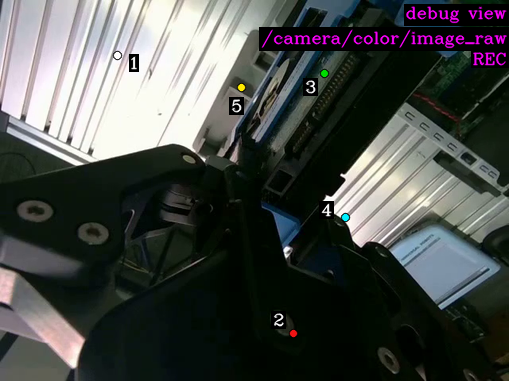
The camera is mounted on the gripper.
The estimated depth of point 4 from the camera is 24.6 inches.
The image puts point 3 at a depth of 4.5 inches.
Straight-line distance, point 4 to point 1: 19.4 inches.
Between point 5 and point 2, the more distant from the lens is point 5.
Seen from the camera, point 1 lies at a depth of 18.9 inches.
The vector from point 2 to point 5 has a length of 17.9 inches.
